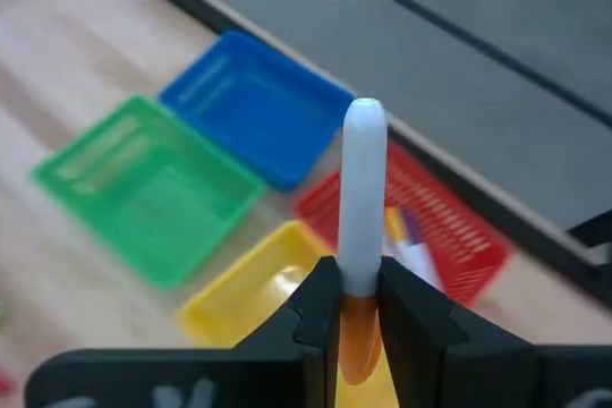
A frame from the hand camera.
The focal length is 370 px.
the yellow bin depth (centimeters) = 31
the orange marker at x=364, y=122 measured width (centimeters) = 1
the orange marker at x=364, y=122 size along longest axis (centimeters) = 8
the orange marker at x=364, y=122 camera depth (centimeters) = 9
